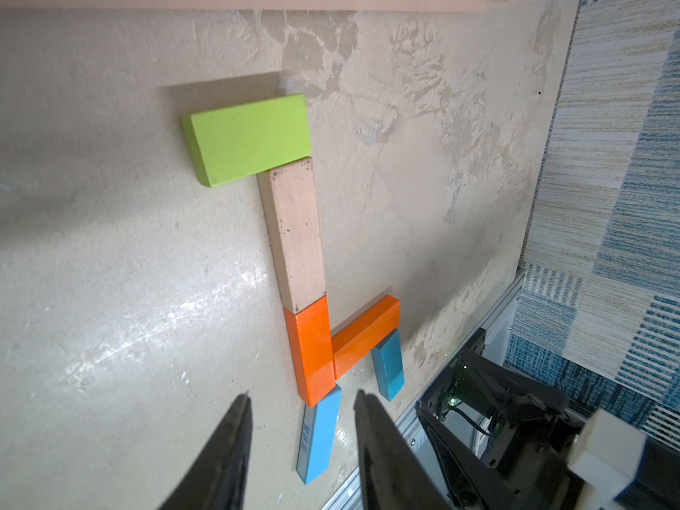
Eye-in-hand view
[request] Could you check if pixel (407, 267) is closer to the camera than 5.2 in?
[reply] no
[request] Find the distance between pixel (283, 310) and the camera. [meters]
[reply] 0.19 m
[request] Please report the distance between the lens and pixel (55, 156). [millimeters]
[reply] 89 mm
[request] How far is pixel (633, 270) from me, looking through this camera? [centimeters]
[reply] 57 cm
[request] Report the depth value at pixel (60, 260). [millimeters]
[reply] 98 mm
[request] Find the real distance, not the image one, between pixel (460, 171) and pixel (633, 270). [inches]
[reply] 19 in
